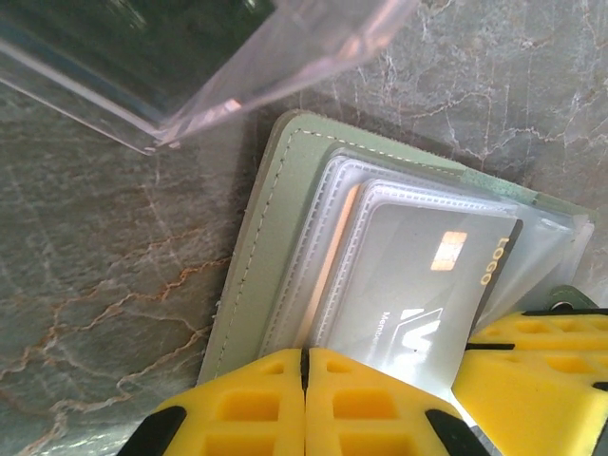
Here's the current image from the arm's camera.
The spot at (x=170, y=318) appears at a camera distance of 0.080 meters.
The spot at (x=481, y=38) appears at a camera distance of 0.094 meters.
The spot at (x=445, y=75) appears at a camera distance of 0.092 meters.
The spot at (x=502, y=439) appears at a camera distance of 0.106 meters.
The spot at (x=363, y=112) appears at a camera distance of 0.084 meters.
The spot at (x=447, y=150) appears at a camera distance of 0.102 meters.
